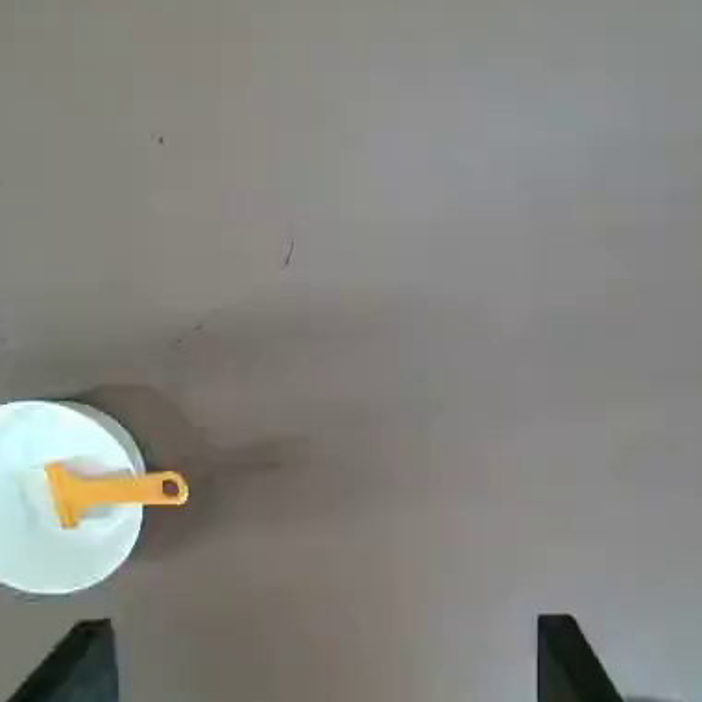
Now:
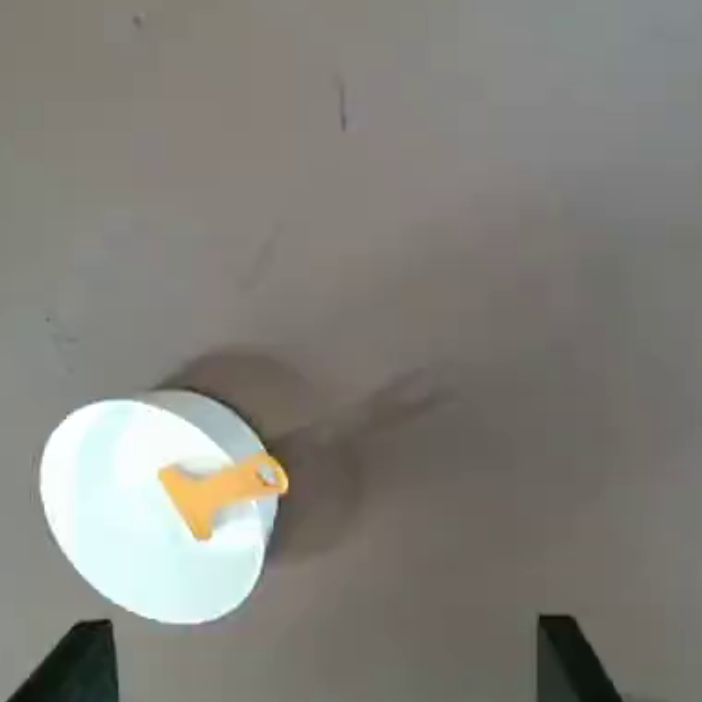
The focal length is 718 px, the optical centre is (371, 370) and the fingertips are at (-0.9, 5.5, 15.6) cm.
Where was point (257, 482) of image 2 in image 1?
[155, 491]
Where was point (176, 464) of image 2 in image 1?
[65, 463]
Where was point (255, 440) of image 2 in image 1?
[141, 460]
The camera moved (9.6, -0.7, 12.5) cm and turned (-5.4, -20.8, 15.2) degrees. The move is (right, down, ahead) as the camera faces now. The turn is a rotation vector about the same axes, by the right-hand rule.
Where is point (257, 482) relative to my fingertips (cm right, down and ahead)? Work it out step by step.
Match in image 1: (155, 491)
Lens distortion: small
Without the rotation = (155, 491) rotated by (5.4, 20.8, -15.2) degrees = (449, 436)
Disparity in x = 449 - 257 = 192 px
Pixels from centre = 449 - 371 = 78 px
Depth = (focal length · move right - pixels from centre · move ahead) / disparity = (718 · 9.6 - 78 · 12.5) / 192 = (6892.8 - 975) / 192 = 5917.8 / 192 = 30.8 cm
Right of the camera = (x - centre x) · depth / focal length = (257 - 371) · 30.8 / 718 = -4.9 cm
Down from the camera = (y - centre y) · depth / focal length = (482 - 370) · 30.8 / 718 = 4.8 cm
Offset = (right, down, depth) - fingertips = (-4.9, 4.8, 30.8) - (-0.9, 5.5, 15.6) = (-4.0, -0.7, 15.2) cm
If I closed now, would that point be between the fingertips? no
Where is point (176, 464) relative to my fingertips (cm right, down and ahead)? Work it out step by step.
Match in image 1: (65, 463)
Lens distortion: small
Without the rotation = (65, 463) rotated by (5.4, 20.8, -15.2) degrees = (364, 428)
Disparity in x = 364 - 176 = 188 px
Pixels from centre = 364 - 371 = -7 px
Depth = (focal length · move right - pixels from centre · move ahead) / disparity = (718 · 9.6 - (-7) · 12.5) / 188 = (6892.8 - (-87.5)) / 188 = 6980.3 / 188 = 37.1 cm
Right of the camera = (x - centre x) · depth / focal length = (176 - 371) · 37.1 / 718 = -10.1 cm
Down from the camera = (y - centre y) · depth / focal length = (464 - 370) · 37.1 / 718 = 4.9 cm
Offset = (right, down, depth) - fingertips = (-10.1, 4.9, 37.1) - (-0.9, 5.5, 15.6) = (-9.2, -0.6, 21.5) cm
If I closed now, would that point be between the fingertips? no
